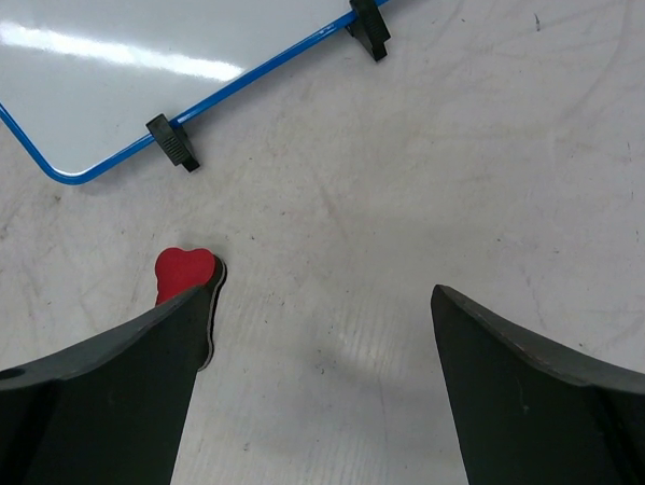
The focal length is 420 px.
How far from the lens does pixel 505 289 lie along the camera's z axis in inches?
8.85

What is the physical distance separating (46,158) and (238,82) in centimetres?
13.5

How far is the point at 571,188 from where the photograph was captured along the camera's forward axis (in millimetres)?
233

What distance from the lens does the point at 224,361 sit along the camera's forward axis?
247 mm

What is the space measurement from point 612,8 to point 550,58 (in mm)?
49

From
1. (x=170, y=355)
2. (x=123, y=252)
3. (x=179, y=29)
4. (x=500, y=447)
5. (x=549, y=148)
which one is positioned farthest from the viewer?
(x=123, y=252)

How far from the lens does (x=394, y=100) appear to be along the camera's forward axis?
10.78 inches

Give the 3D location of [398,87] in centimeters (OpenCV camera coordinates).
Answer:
(5.0, -10.1, 27.6)

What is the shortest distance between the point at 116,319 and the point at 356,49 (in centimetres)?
24.3

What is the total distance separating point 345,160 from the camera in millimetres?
269

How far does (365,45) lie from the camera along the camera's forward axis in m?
0.278

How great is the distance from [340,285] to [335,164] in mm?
79

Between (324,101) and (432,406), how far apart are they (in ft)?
0.658

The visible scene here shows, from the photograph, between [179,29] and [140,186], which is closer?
[179,29]

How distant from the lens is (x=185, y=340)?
0.414 feet

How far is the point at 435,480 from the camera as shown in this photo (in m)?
0.205

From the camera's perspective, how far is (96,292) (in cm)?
28.0

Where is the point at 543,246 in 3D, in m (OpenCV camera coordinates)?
(0.120, 0.002, 0.227)

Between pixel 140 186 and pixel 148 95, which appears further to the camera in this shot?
pixel 140 186

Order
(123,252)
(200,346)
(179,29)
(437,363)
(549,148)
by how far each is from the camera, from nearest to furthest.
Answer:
1. (200,346)
2. (437,363)
3. (549,148)
4. (179,29)
5. (123,252)

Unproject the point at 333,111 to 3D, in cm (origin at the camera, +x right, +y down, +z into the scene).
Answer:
(0.7, -8.7, 28.1)

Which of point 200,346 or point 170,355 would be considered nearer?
point 170,355
